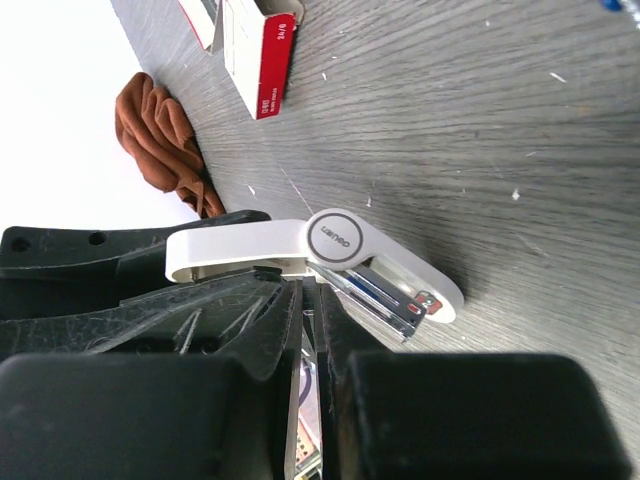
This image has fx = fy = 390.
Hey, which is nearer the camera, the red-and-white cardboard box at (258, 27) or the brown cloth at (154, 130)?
the red-and-white cardboard box
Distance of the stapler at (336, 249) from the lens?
14.6 centimetres
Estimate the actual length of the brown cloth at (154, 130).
16.4 centimetres
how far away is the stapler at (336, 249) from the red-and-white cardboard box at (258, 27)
9.3 centimetres
